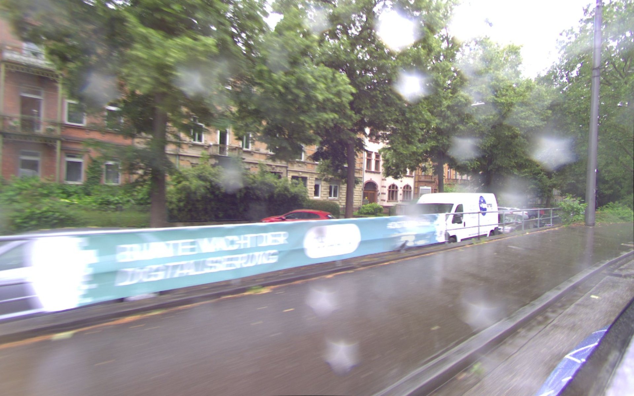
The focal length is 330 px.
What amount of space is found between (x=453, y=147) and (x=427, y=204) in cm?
1020

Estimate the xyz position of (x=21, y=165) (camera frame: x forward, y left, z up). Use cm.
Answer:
(1927, 1712, 163)

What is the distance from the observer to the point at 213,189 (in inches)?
759

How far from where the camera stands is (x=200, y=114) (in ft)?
25.4

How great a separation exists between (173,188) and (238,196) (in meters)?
3.69

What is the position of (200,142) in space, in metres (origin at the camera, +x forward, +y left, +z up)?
(25.94, 8.85, 3.97)

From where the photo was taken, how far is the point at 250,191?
2084 centimetres

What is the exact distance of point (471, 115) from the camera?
22.8 m

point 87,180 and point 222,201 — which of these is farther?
point 87,180

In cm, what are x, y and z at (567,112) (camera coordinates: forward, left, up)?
(2809, -2182, 672)

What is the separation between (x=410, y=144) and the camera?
16041 millimetres

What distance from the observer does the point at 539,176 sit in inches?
1865

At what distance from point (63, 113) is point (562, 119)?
3640cm

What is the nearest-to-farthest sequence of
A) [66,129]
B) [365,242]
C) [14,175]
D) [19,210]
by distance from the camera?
[365,242] → [19,210] → [14,175] → [66,129]

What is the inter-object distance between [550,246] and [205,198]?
633 inches

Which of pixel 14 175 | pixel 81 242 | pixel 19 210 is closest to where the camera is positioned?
pixel 81 242

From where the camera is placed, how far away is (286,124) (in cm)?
1101

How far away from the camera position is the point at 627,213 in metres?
20.5

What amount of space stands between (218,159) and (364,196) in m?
19.5

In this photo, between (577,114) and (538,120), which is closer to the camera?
(538,120)

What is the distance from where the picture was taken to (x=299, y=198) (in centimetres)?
2360

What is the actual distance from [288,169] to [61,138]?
17.7 meters

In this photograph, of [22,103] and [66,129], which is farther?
[22,103]
